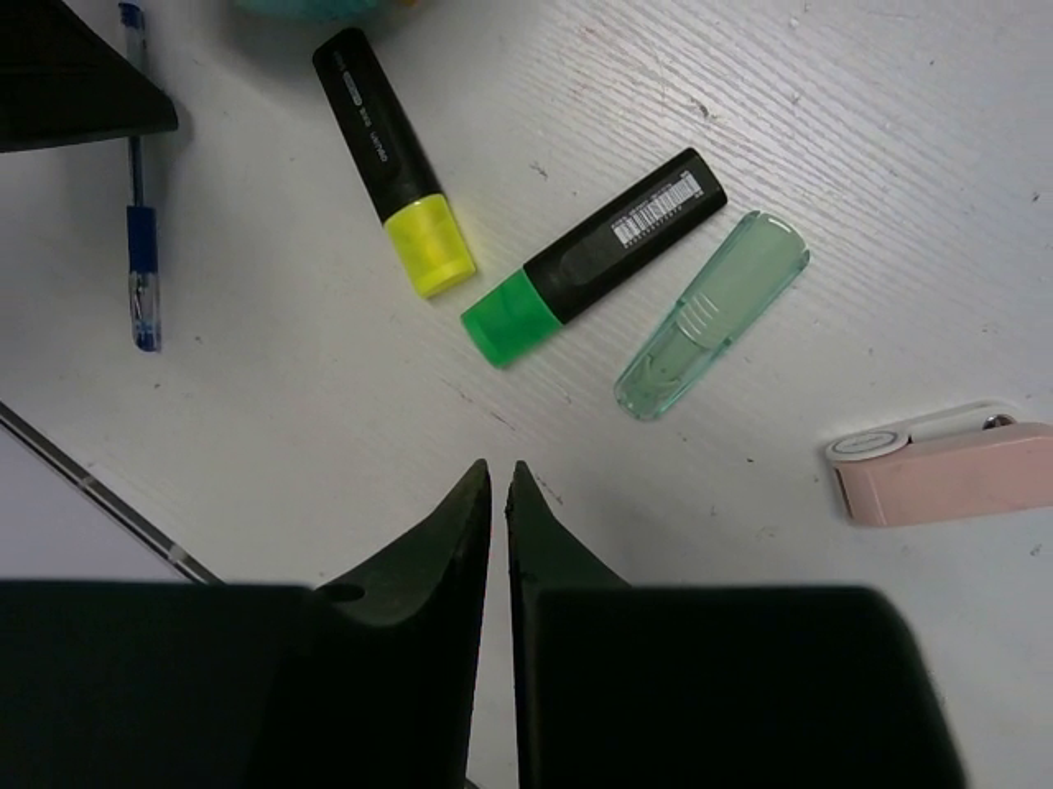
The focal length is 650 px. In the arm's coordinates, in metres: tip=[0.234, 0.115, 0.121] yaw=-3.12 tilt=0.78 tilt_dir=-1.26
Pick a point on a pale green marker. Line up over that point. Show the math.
Pale green marker: pixel (762, 255)
Spot straight below the gripper: (586, 406)
Offset right in the image ~ 0.062 m
Offset up in the image ~ 0.057 m
Image right, in the arm's axes = (cos(yaw), sin(yaw)) = (cos(-3.12), sin(-3.12)) = (-1.000, -0.022)
Image up, in the arm's axes = (-sin(yaw), cos(yaw)) = (0.022, -1.000)
Move = offset right * image right + offset up * image up = 0.062 * (-1.000, -0.022) + 0.057 * (0.022, -1.000) = (-0.061, -0.058) m
Target = tip + move = (0.234, 0.115) + (-0.061, -0.058) = (0.173, 0.057) m
Length of the move = sqrt((-0.061)**2 + (-0.058)**2) = 0.084 m
Lined up before the move (within 0.02 m)? 0.084 >= 0.02, so no
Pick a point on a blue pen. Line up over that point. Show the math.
Blue pen: pixel (143, 286)
Spot straight below the gripper: (586, 406)
Offset right in the image ~ -0.208 m
Offset up in the image ~ 0.047 m
Image right, in the arm's axes = (cos(yaw), sin(yaw)) = (cos(-3.12), sin(-3.12)) = (-1.000, -0.022)
Image up, in the arm's axes = (-sin(yaw), cos(yaw)) = (0.022, -1.000)
Move = offset right * image right + offset up * image up = -0.208 * (-1.000, -0.022) + 0.047 * (0.022, -1.000) = (0.209, -0.042) m
Target = tip + move = (0.234, 0.115) + (0.209, -0.042) = (0.443, 0.073) m
Length of the move = sqrt(0.209**2 + (-0.042)**2) = 0.213 m
Lined up before the move (within 0.02 m)? 0.213 >= 0.02, so no
